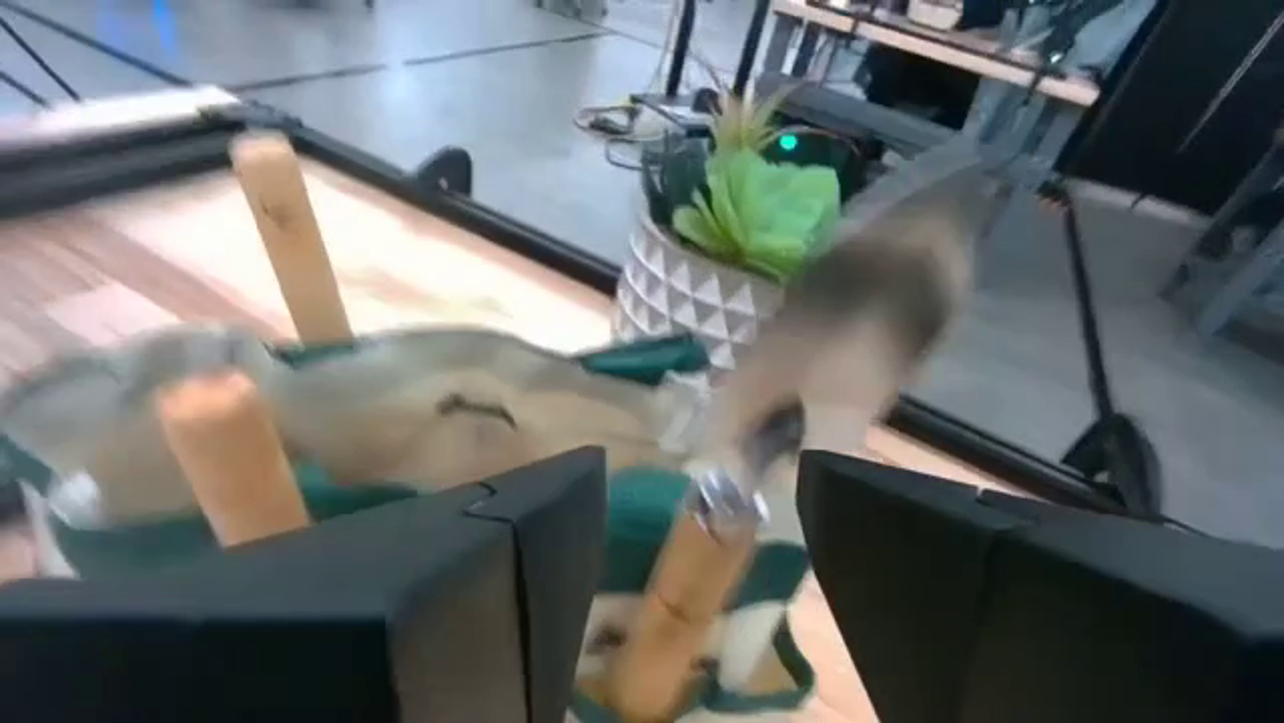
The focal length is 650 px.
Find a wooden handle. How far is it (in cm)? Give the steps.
Pixel: (265, 161)
Endpoints: (266, 247), (319, 229)
Size in pixels = √((319 − 266)² + (247 − 229)²) = 56 px
Physical size ≈ 1.7 cm
Distance = focal length × physical size / size in pixels = 650 × 1.7 / 56 = 19.7 cm
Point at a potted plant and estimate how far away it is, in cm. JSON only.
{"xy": [737, 217], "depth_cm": 33.1}
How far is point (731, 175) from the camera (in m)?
0.34
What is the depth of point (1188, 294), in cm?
301.7
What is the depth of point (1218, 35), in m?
3.37
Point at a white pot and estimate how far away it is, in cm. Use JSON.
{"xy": [679, 292], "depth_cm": 34.3}
